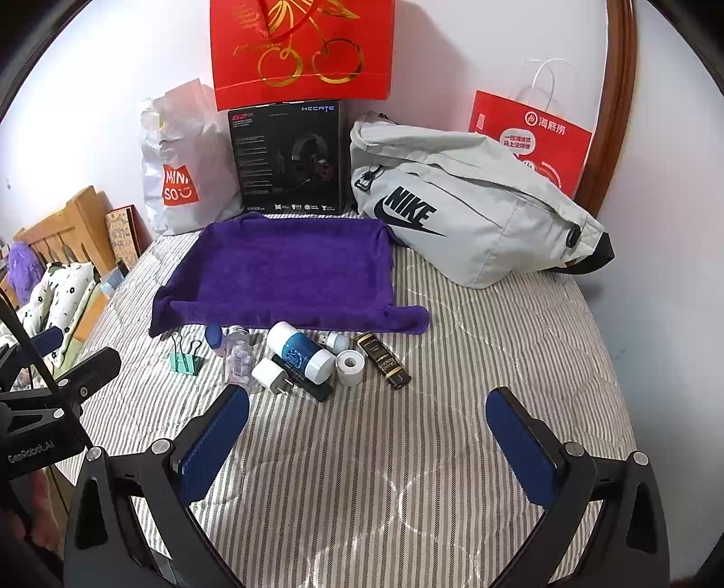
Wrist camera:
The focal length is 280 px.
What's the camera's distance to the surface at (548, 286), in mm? Roughly 419 mm from the viewpoint.
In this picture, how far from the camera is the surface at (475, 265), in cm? Depth: 36.3 cm.
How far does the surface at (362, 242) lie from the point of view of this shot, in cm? Looks like 45.2 cm.
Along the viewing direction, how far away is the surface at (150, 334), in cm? Approximately 30.1 cm.
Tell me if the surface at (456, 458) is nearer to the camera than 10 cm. no
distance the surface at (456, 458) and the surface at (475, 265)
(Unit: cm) 25.1 cm or so.
